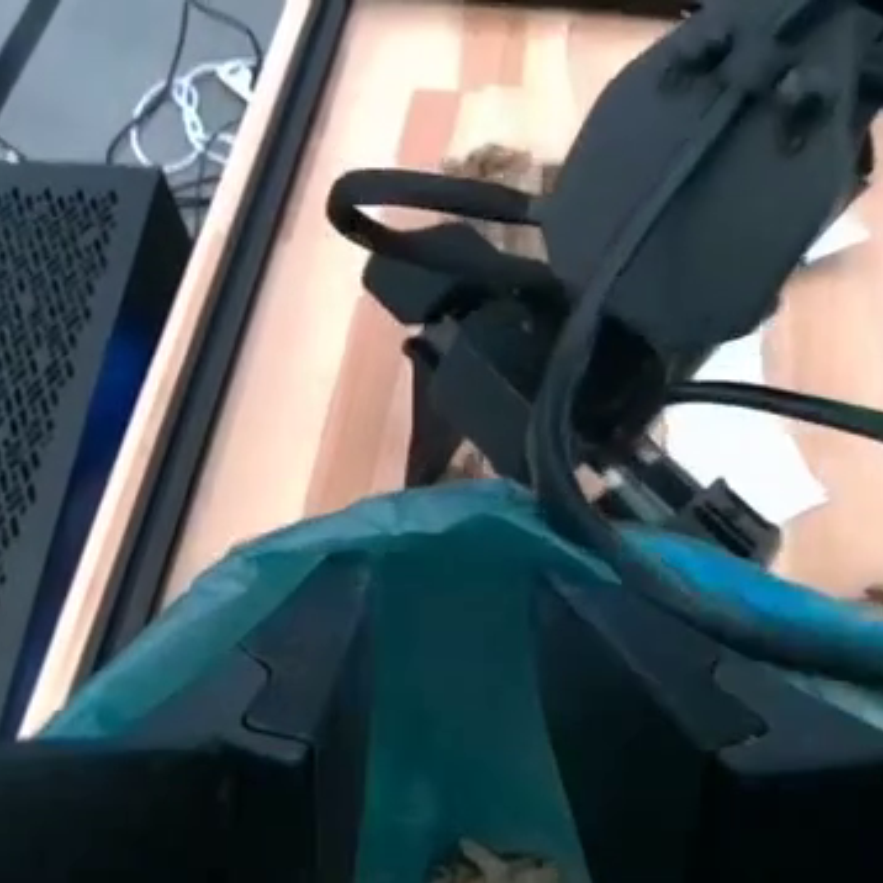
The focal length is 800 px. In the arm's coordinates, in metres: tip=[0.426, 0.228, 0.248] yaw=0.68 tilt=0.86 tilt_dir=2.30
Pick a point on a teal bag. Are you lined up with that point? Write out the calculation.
Teal bag: at (452, 541)
Where the gripper would land if it went straight down: (465, 595)
Error right in the image ≈ -0.001 m
Error up in the image ≈ 0.006 m
Image right, in the arm's axes = (cos(yaw), sin(yaw)) = (cos(0.68), sin(0.68)) = (0.778, 0.629)
Image up, in the arm's axes = (-sin(yaw), cos(yaw)) = (-0.629, 0.778)
Move = error right * image right + error up * image up = -0.001 * (0.778, 0.629) + 0.006 * (-0.629, 0.778) = (-0.005, 0.004) m
Target = tip + move = (0.426, 0.228) + (-0.005, 0.004) = (0.421, 0.232) m
Distance to move = sqrt((-0.005)^2 + 0.004^2) = 0.006 m
Lined up (within 0.02 m)? 0.006 < 0.02, so yes
